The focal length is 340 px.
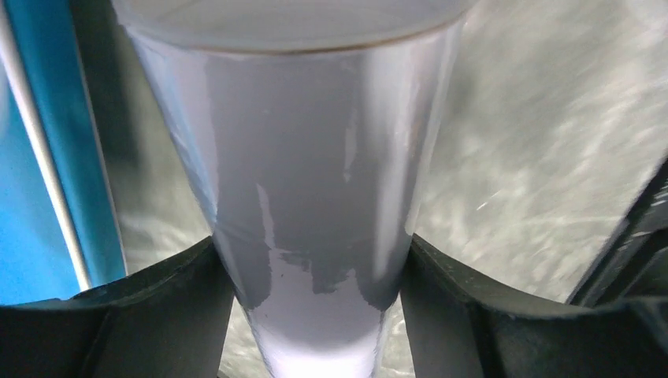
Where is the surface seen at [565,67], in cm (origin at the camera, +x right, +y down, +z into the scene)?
(8.9, -4.7, 12.8)

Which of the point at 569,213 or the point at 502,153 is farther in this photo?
the point at 569,213

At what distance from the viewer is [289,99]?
2.48 inches

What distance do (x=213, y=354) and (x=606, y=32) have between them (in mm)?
177

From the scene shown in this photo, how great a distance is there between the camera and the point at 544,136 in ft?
0.490

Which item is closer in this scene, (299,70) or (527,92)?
(299,70)

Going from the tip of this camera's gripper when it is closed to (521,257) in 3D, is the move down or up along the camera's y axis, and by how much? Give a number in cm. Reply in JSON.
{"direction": "down", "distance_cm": 2.3}

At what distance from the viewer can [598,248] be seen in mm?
205

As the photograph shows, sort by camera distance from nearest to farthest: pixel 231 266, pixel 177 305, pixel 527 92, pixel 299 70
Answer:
pixel 299 70
pixel 177 305
pixel 231 266
pixel 527 92

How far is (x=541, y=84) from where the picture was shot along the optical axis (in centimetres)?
13.3

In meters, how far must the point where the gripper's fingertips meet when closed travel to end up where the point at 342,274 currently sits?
0.053

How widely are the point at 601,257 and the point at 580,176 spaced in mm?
81

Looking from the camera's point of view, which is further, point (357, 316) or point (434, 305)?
point (357, 316)

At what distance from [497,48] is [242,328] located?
244 mm

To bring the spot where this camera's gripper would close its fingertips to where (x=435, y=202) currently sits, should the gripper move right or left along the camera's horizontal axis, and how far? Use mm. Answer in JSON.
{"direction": "right", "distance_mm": 58}

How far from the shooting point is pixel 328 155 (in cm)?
7.1

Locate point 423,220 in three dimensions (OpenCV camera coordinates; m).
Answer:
(0.049, 0.016, 0.183)

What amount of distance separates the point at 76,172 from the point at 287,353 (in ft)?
0.354

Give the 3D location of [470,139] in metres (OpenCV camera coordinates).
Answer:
(0.061, -0.023, 0.149)

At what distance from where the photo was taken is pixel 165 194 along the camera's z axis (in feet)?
0.543

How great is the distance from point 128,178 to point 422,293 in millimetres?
140

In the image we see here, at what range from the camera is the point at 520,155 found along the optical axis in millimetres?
156

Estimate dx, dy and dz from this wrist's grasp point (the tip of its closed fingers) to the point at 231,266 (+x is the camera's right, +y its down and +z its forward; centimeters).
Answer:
(-2.6, 0.6, -4.3)

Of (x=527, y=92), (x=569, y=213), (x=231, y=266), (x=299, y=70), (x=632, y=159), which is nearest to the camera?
(x=299, y=70)

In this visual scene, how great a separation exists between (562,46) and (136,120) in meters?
0.167

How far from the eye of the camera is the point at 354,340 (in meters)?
0.129

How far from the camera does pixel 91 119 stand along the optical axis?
5.18 inches
